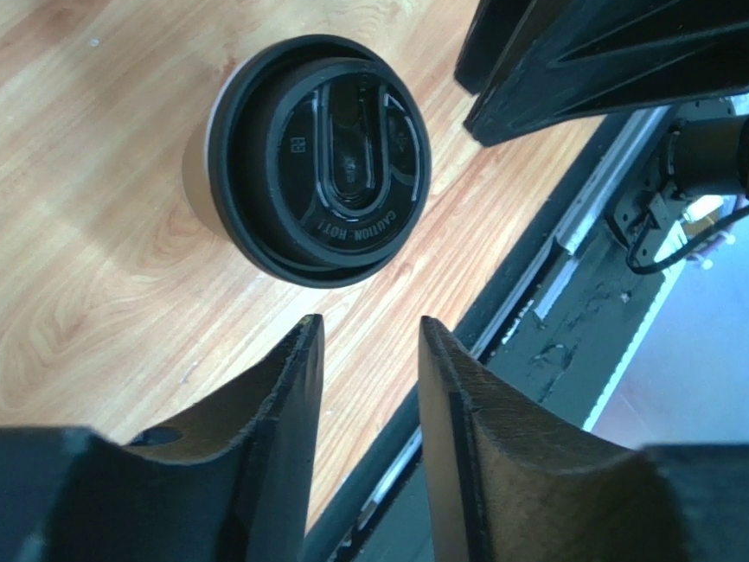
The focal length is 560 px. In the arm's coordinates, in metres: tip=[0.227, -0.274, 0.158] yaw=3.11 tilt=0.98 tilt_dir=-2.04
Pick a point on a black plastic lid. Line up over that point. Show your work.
Black plastic lid: pixel (317, 134)
Spot straight below the gripper: (210, 291)
Gap right in the image ≈ 0.002 m
Gap up in the image ≈ 0.058 m
Image right, in the arm's axes = (cos(yaw), sin(yaw)) = (cos(3.11), sin(3.11)) = (-1.000, 0.032)
Image up, in the arm's axes = (-sin(yaw), cos(yaw)) = (-0.032, -1.000)
Move = gap right × image right + gap up × image up = 0.002 × (-1.000, 0.032) + 0.058 × (-0.032, -1.000) = (-0.004, -0.058) m
Goal = tip + move = (0.227, -0.274) + (-0.004, -0.058) = (0.223, -0.332) m
Length of the move = √((-0.004)² + (-0.058)²) = 0.058 m
Lined up already (within 0.02 m)? 0.058 ≥ 0.02, so no
